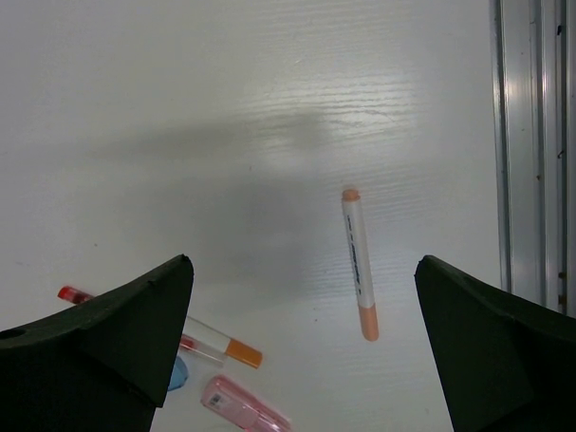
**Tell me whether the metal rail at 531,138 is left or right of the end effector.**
Right, that's it.

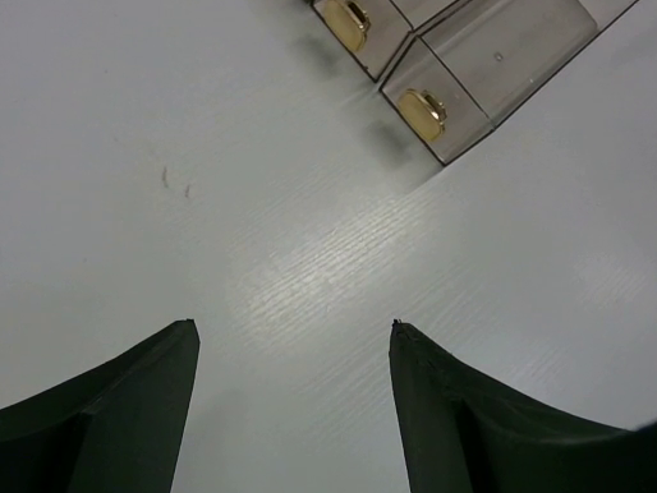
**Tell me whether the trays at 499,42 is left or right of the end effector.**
Right, that's it.

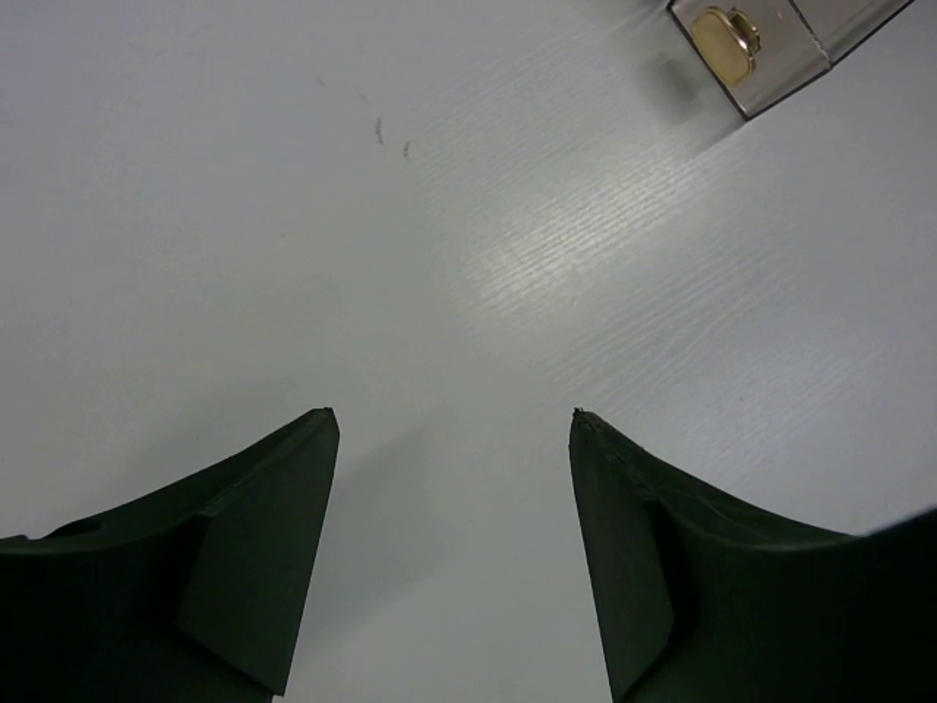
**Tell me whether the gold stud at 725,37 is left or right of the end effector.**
Right, that's it.

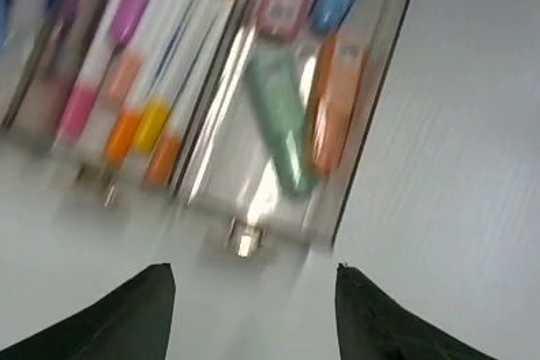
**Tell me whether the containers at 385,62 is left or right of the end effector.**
Right, that's it.

